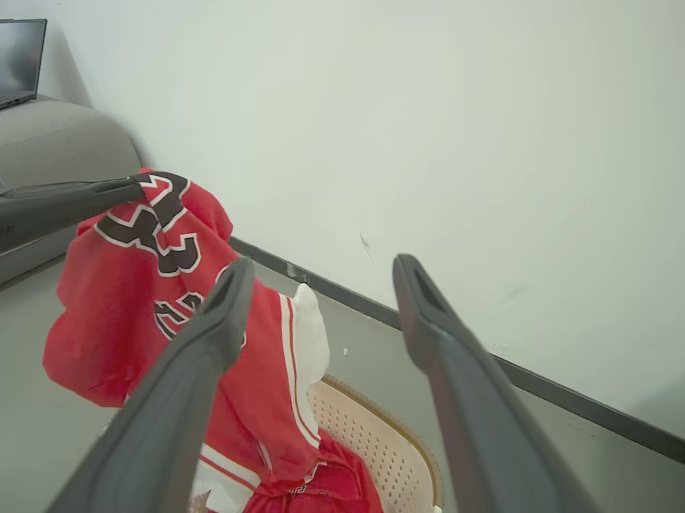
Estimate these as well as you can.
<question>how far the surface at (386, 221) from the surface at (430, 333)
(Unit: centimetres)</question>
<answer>52.9 centimetres.</answer>
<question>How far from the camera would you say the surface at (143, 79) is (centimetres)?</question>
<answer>78.5 centimetres.</answer>
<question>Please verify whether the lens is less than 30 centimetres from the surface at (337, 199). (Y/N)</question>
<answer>N.</answer>
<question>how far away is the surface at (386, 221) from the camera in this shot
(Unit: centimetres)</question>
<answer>59.9 centimetres.</answer>
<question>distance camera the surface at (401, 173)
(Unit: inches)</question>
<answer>21.4 inches.</answer>
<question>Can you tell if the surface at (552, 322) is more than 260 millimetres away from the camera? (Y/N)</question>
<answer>Y.</answer>
